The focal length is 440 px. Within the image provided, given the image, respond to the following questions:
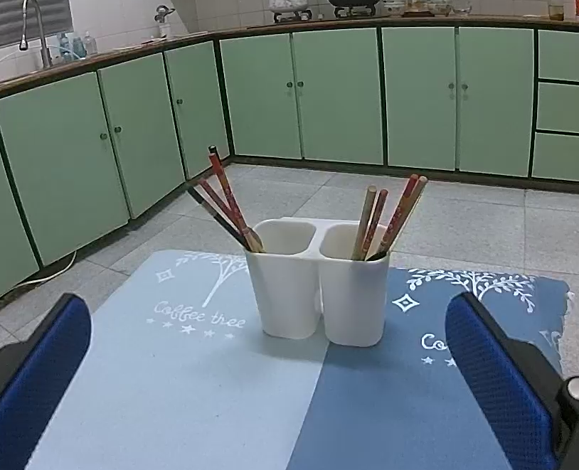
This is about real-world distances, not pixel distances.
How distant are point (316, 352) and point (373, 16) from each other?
6.157 feet

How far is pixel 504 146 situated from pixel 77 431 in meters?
1.981

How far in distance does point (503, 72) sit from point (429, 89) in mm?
368

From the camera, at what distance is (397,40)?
1.808 meters

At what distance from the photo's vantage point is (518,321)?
46.4cm

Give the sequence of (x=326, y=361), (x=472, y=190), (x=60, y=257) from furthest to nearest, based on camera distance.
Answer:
(x=472, y=190) > (x=60, y=257) > (x=326, y=361)

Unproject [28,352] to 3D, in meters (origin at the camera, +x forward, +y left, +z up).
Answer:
(0.082, 0.057, -0.028)

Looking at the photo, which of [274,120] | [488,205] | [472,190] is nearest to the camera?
[488,205]

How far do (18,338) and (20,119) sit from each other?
0.787 m

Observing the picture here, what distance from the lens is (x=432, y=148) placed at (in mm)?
2004

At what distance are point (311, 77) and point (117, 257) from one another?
128.3 centimetres

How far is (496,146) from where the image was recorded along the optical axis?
1.840 metres

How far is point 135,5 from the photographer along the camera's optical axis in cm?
228.9

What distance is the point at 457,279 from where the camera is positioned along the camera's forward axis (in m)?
0.553

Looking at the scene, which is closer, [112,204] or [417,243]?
[417,243]

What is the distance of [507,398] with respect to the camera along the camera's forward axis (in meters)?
0.083

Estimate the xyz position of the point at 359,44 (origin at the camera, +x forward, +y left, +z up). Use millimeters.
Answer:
(1902, -341, 891)

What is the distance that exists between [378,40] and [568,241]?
1.227 m

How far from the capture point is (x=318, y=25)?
194.7 cm

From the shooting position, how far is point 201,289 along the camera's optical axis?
1.970 ft

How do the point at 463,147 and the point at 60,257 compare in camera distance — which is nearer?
the point at 60,257

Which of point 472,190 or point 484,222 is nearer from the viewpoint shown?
point 484,222

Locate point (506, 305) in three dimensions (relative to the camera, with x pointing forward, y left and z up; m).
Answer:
(0.494, -0.271, -0.095)
